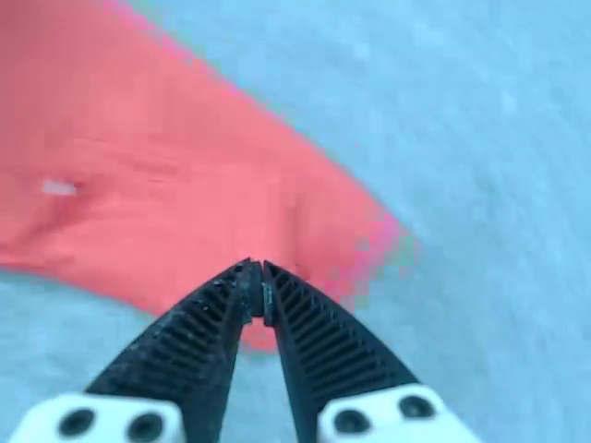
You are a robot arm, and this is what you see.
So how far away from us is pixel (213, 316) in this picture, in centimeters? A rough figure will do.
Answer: 11 cm.
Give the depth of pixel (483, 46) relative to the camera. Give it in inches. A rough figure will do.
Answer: 10 in.
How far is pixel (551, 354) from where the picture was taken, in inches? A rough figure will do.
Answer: 12 in.
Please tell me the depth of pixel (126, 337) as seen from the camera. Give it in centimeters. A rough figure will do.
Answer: 23 cm.
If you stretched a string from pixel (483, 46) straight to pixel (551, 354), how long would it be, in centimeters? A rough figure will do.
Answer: 23 cm.
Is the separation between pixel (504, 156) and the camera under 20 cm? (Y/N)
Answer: N.
